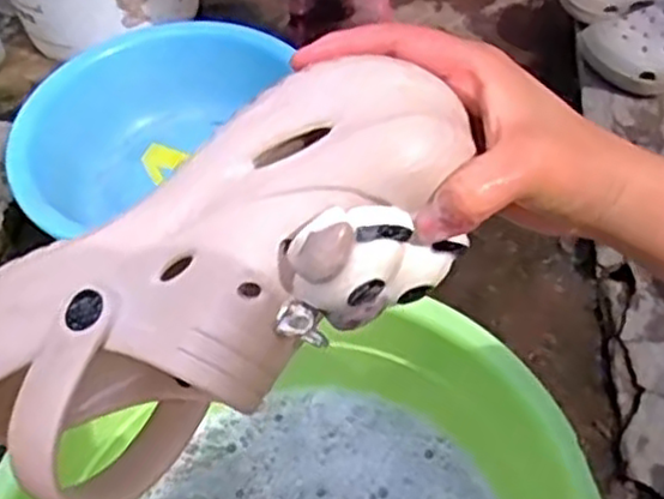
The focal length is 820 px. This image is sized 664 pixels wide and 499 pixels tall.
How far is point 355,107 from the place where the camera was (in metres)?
0.298

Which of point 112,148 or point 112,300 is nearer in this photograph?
point 112,300

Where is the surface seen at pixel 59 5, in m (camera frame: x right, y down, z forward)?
(-0.391, -0.352, 1.163)

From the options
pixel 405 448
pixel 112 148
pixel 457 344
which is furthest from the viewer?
pixel 112 148

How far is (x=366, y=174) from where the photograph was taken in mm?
292

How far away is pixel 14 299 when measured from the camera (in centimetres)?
33.0

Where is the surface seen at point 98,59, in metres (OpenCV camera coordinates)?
(-0.298, -0.245, 1.044)

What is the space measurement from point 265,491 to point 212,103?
54.3cm

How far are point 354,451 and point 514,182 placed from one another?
1.768 feet

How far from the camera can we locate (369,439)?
0.795m

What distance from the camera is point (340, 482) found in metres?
0.775

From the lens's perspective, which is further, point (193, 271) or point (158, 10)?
point (158, 10)

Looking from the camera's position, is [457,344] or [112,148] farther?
[112,148]

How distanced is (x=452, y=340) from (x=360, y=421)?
0.480 feet

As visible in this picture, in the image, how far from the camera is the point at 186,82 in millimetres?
1091

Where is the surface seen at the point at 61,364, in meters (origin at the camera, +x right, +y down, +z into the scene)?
(-0.096, 0.040, 0.307)

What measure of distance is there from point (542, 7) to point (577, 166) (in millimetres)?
1063

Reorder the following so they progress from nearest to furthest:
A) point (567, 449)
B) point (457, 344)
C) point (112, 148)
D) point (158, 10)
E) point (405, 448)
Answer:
point (567, 449), point (457, 344), point (405, 448), point (112, 148), point (158, 10)

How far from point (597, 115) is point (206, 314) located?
895 millimetres

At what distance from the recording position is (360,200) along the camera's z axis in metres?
0.294

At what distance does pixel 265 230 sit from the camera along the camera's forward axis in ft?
0.978

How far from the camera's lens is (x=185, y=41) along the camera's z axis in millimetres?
1065

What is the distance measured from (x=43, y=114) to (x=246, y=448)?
517mm
